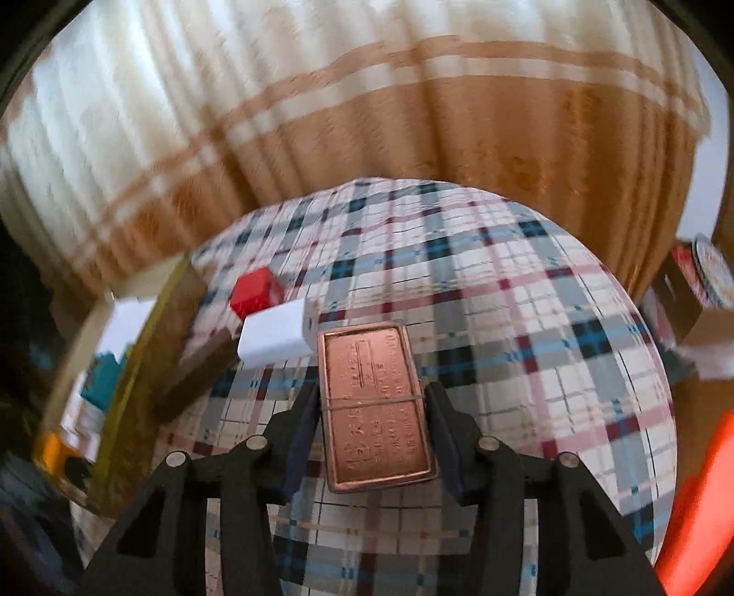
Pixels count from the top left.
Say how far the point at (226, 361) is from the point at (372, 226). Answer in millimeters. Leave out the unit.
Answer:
178
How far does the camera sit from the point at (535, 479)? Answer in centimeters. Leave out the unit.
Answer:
6.2
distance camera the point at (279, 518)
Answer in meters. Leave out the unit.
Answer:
0.113
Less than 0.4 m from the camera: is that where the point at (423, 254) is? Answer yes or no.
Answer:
Yes
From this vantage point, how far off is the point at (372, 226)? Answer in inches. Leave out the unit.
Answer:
10.4
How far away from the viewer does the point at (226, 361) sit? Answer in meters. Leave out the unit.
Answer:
0.188
